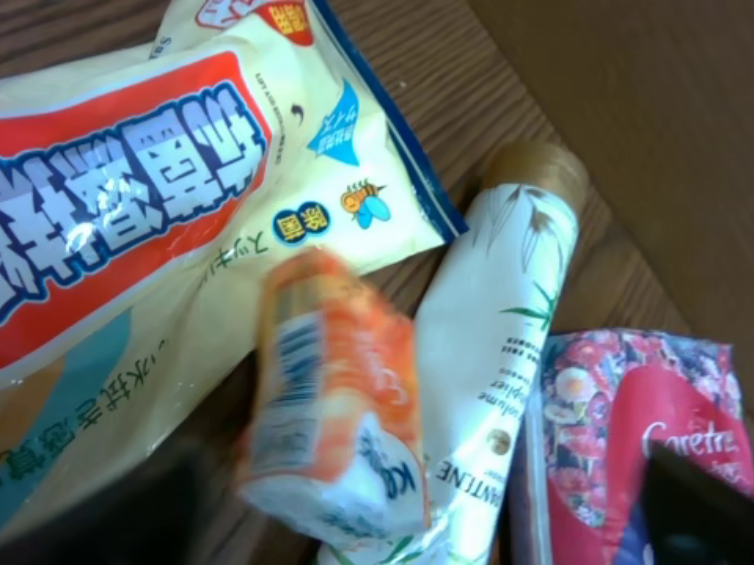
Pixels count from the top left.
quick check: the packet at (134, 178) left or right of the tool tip Left.
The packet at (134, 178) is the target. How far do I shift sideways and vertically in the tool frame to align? 6.3 centimetres to the left, 4.5 centimetres up.
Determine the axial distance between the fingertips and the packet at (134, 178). 3.9 centimetres.
